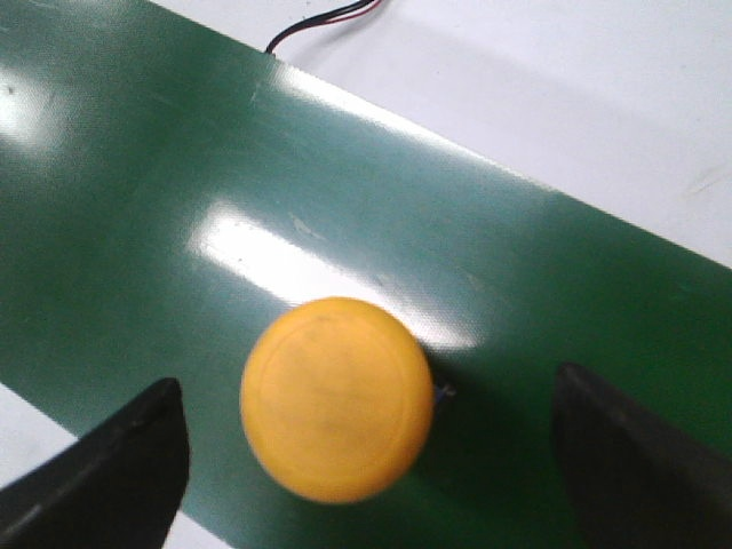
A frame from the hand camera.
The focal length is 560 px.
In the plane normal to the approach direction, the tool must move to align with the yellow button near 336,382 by 0.008 metres to the left and 0.008 metres up.
